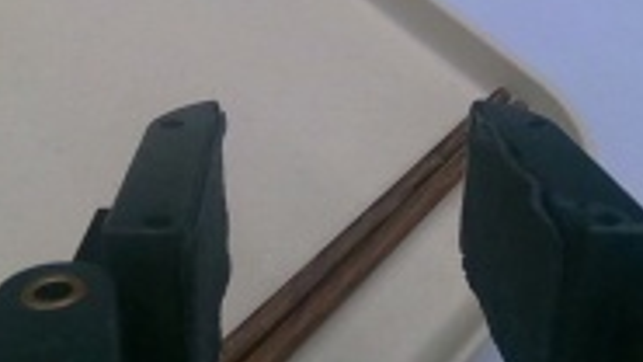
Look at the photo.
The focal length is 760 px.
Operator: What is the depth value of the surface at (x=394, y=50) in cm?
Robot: 22.6
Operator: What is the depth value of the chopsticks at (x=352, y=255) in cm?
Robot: 18.1
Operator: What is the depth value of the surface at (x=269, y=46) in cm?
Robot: 21.6
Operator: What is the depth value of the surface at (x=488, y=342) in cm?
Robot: 18.5
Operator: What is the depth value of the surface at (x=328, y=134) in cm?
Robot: 20.5
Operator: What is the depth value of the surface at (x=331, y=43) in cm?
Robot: 22.2
